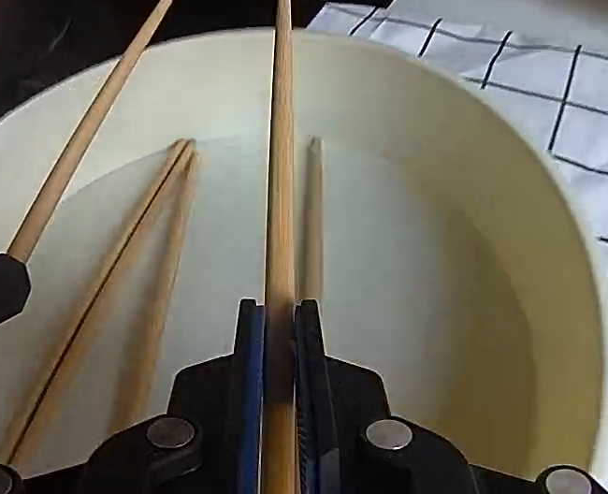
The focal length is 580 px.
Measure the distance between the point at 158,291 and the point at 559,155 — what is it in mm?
204

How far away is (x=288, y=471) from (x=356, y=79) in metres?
0.174

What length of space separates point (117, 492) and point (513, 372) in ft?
0.515

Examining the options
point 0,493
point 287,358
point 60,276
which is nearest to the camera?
point 0,493

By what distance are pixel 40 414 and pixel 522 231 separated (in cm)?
19.7

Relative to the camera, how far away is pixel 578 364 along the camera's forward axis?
0.146 meters

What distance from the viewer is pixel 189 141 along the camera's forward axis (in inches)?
11.34

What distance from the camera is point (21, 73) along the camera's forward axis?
309 mm

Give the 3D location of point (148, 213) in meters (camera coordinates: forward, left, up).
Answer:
(0.262, 0.073, 0.015)

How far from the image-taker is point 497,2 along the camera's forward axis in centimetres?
37.0

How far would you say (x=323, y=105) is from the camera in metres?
0.257

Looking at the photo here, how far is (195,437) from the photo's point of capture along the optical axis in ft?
0.256

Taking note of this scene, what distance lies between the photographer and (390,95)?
230 mm

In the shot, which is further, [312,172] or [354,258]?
[312,172]

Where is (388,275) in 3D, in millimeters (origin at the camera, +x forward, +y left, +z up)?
(224, -33, -11)

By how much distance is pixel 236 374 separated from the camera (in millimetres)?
96

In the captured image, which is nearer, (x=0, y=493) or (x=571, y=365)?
(x=0, y=493)

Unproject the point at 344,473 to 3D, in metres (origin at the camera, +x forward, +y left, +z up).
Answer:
(0.077, -0.006, -0.032)

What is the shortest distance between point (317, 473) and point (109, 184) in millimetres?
242

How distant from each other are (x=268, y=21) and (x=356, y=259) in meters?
0.255

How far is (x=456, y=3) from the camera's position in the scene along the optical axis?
0.377 meters

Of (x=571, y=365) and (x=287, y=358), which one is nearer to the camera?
(x=287, y=358)

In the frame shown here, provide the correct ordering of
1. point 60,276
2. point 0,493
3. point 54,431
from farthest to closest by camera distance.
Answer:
point 60,276
point 54,431
point 0,493
